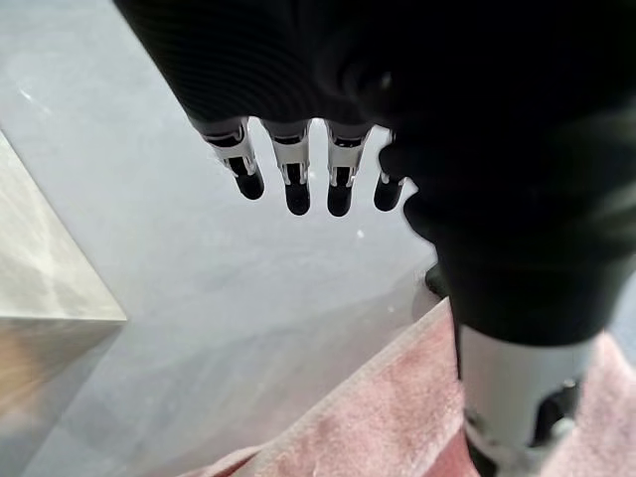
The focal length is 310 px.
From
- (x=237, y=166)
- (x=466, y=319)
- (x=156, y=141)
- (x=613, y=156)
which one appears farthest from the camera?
(x=156, y=141)

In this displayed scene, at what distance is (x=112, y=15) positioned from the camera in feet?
1.126

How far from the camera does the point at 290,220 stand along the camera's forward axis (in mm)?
306

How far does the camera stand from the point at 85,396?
26.1cm

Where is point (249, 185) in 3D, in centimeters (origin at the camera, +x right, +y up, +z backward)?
(-4.0, 3.9, -16.4)

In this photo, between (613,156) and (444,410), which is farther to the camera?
(444,410)

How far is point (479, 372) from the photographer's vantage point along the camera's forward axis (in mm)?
73

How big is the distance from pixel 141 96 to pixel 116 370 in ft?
0.890

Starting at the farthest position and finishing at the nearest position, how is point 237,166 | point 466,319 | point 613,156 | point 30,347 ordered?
point 30,347, point 237,166, point 466,319, point 613,156

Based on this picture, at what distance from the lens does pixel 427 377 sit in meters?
0.240

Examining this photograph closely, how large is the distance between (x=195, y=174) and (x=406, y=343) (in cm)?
25.5

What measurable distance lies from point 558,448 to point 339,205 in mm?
251

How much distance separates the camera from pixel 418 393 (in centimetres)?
23.6

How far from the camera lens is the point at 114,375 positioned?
0.265 m

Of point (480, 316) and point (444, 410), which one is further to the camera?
point (444, 410)

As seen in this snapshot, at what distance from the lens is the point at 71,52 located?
331mm

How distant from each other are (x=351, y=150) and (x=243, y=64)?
0.076 meters

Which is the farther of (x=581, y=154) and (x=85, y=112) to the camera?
(x=85, y=112)

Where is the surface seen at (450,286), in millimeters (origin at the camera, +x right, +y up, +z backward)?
(28, -7, -70)

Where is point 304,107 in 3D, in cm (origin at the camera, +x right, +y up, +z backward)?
(-0.6, 4.0, -8.3)

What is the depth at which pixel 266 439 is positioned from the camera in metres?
0.259

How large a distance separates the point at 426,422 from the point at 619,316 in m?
0.219

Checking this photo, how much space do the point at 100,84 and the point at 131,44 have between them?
0.059 metres
